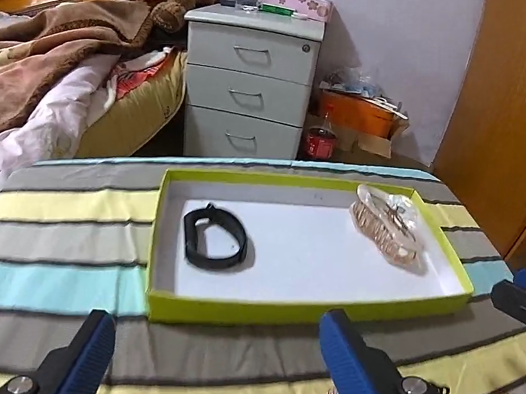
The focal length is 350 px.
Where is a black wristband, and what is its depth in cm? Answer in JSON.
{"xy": [225, 219], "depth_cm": 31.1}
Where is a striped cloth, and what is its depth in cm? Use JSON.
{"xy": [61, 245], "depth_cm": 29.0}
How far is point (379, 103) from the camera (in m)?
1.167
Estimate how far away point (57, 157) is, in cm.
58.3
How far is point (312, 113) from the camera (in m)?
1.150
